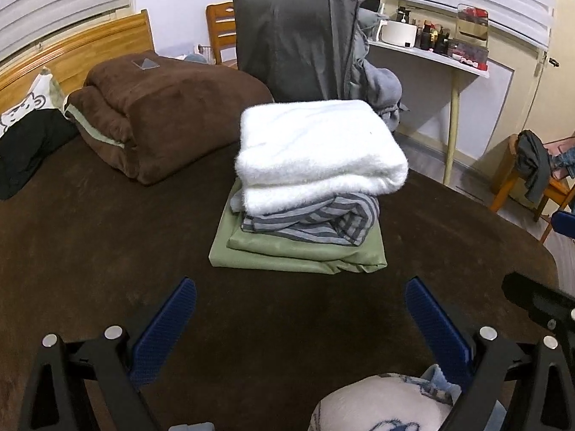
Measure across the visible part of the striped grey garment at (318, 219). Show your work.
Real span ≈ 20.4 cm
Endpoints: (242, 219), (377, 219)
Span in the image = 377 − 242 = 135 px
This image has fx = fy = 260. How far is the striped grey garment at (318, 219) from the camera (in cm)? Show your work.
Distance from the camera = focal length × real span / span in the image = 260 × 20.4 / 135 = 39.3 cm
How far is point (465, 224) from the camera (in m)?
0.475
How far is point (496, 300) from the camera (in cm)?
34.9
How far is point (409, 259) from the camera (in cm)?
42.8
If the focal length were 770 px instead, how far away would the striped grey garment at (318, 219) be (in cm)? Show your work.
Distance from the camera = focal length × real span / span in the image = 770 × 20.4 / 135 = 116.4 cm
